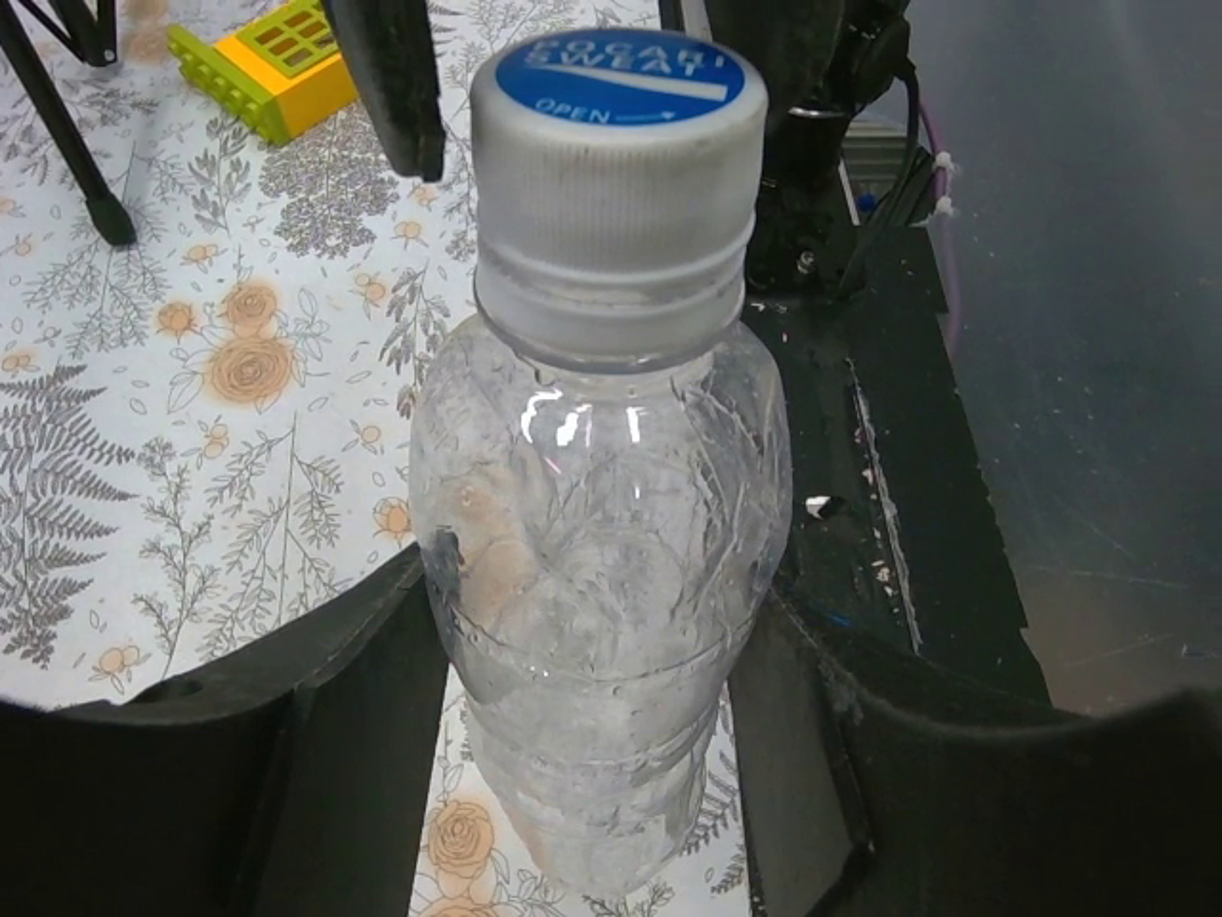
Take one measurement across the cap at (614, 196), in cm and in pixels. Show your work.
True span ≈ 2.8 cm
Endpoints: (478, 196), (755, 196)
Apparent span = 755 − 478 = 277 px
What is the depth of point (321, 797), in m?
0.077
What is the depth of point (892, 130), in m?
0.492
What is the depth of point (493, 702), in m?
0.120
